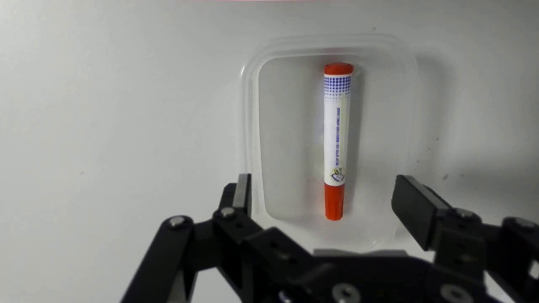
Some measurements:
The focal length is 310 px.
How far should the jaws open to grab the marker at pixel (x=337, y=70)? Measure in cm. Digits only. 1.9
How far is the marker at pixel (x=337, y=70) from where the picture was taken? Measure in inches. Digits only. 8.8
